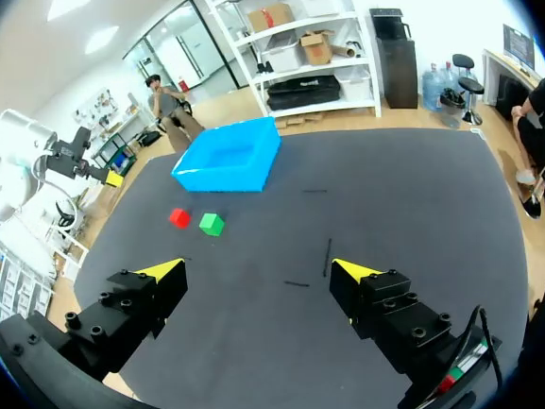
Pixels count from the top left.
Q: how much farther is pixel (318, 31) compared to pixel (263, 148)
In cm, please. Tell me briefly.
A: Around 75.7 cm, I think.
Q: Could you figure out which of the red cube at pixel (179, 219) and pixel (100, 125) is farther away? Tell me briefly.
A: Pixel (100, 125) is more distant.
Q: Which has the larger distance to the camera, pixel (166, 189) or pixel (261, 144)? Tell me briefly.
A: Looks like pixel (166, 189).
